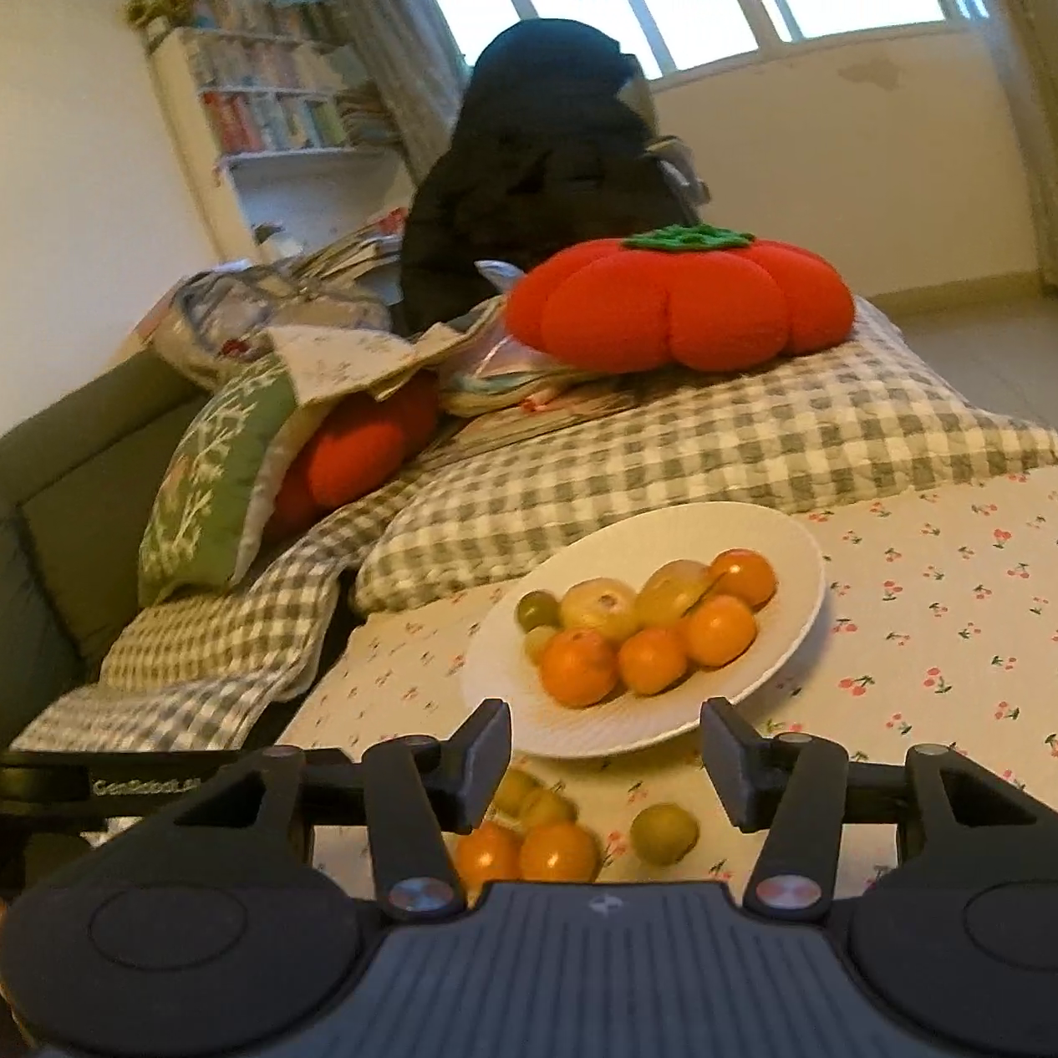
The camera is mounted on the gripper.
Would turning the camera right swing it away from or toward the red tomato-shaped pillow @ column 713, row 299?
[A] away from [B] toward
B
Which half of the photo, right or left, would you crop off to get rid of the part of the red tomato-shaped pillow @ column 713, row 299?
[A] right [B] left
A
